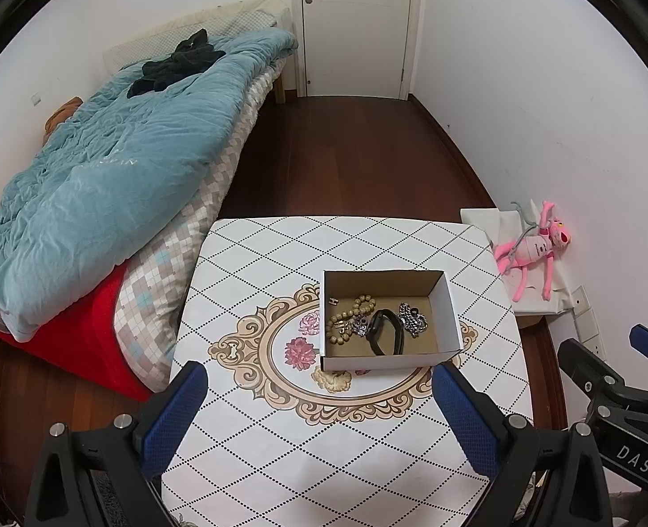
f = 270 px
(1) Give the depth of the spot at pixel (154, 317) relative to the camera.
Solution: 15.1 inches
(2) Depth of the spot at pixel (219, 475) from the viewer?
Solution: 10.1 inches
(3) Given 20 inches, is the spot at pixel (256, 398) nearer the camera than that? Reply YES or NO.
Solution: YES
(4) By what amount is the spot at pixel (407, 123) deeper than the spot at pixel (285, 342)?
Solution: 52.3 inches
